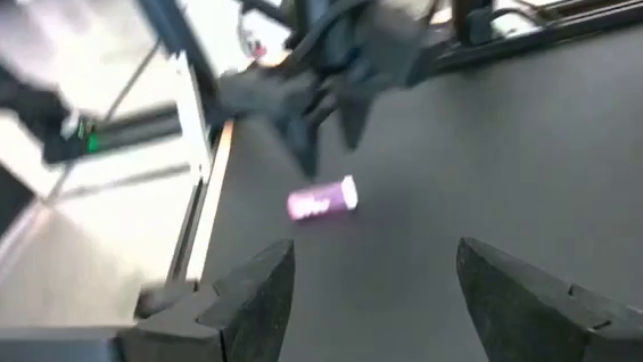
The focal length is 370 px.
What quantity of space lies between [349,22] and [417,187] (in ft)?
0.550

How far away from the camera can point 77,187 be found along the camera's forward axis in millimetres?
2171

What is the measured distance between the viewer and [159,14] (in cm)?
42.1

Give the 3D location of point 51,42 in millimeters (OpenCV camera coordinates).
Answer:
(-2956, -1515, 4192)

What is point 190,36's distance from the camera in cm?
44.9

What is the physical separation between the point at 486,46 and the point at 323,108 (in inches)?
12.82

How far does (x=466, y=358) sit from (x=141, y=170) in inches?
86.16

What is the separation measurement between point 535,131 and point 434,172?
11.2cm

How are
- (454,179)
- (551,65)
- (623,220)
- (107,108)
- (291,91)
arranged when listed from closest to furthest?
(291,91)
(623,220)
(454,179)
(551,65)
(107,108)

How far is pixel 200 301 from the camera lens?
0.220 ft

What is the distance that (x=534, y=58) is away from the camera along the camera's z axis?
1.468 ft

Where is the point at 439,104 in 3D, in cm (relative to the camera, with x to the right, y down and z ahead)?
(14.0, -9.1, 43.0)

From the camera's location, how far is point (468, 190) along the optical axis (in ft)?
1.077

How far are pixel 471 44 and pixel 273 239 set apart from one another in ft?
1.152

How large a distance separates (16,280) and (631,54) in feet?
7.447

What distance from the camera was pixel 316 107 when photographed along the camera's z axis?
9.48 inches

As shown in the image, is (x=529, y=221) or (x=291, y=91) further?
(x=529, y=221)

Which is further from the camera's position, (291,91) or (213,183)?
(213,183)

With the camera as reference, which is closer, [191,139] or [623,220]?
[623,220]

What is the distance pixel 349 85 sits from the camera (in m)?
0.310

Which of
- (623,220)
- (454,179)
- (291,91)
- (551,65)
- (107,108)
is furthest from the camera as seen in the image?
(107,108)

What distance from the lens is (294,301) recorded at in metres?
0.298

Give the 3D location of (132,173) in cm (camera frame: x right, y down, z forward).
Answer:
(-105.7, -4.0, 211.2)
